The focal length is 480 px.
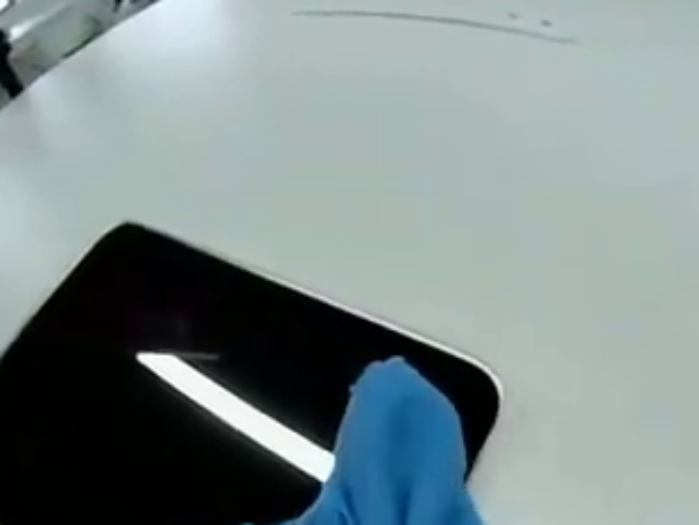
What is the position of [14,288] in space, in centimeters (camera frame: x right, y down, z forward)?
(-20.3, 0.5, 23.9)

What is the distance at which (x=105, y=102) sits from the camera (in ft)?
1.350

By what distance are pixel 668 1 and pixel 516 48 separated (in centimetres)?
34.1

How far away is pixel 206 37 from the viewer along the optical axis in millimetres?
478

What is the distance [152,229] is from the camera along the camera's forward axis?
23.3 centimetres

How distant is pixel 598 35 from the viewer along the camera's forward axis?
1.131ft

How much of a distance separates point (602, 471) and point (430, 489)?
0.062 meters

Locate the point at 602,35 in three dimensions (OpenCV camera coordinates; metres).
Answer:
(0.213, -0.212, 0.345)

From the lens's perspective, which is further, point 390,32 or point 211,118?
point 390,32

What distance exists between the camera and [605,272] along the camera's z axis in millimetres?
170

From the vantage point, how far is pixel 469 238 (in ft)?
0.633

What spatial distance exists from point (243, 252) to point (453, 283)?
0.093 metres

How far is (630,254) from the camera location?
175 mm

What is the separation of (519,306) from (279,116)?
0.657 ft

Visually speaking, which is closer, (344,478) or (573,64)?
(344,478)

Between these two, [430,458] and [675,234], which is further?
[675,234]

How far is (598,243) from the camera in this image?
18.1cm
